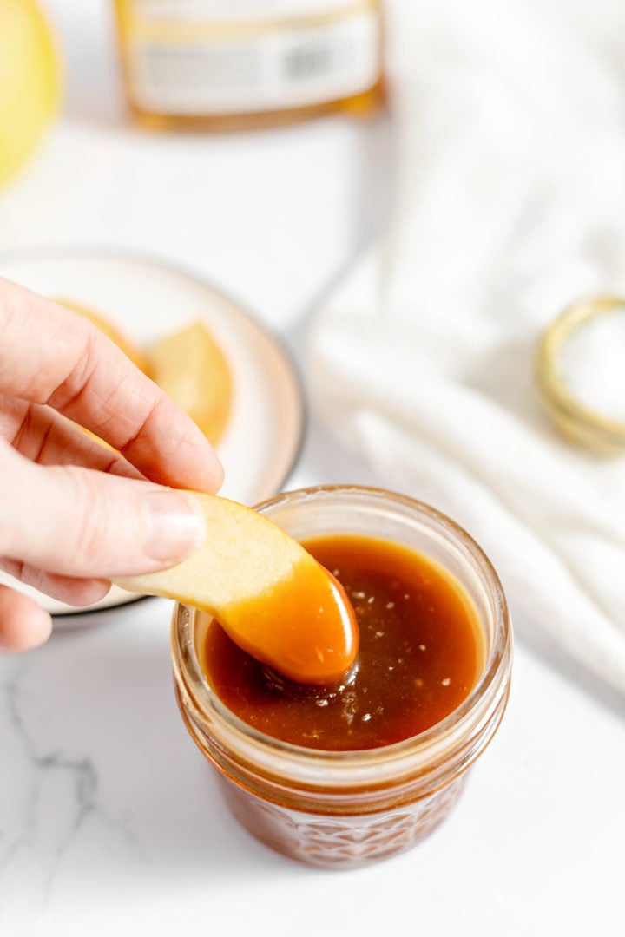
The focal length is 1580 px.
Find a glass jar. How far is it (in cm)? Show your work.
Location: (368, 779)
Edge pixels: (301, 857), (422, 503)
Apparent size = √((422 − 301)² + (857 − 503)²) = 374 px
Actual size ≈ 7.5 cm
Depth = focal length × actual size ÷ apparent size = 1580 × 7.5 ÷ 374 = 31.7 cm
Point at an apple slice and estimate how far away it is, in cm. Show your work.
Location: (262, 594)
Edge pixels: (199, 549), (354, 658)
Apparent size = √((354 − 199)² + (658 − 549)²) = 189 px
Actual size ≈ 3.8 cm
Depth = focal length × actual size ÷ apparent size = 1580 × 3.8 ÷ 189 = 31.8 cm
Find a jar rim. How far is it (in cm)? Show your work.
Location: (394, 749)
Edge pixels: (195, 695), (507, 617)
Apparent size = √((507 − 195)² + (695 − 617)²) = 322 px
Actual size ≈ 6.3 cm
Depth = focal length × actual size ÷ apparent size = 1580 × 6.3 ÷ 322 = 30.9 cm
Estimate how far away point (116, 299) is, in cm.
44.2
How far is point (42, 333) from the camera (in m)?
0.32
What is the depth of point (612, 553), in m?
0.37
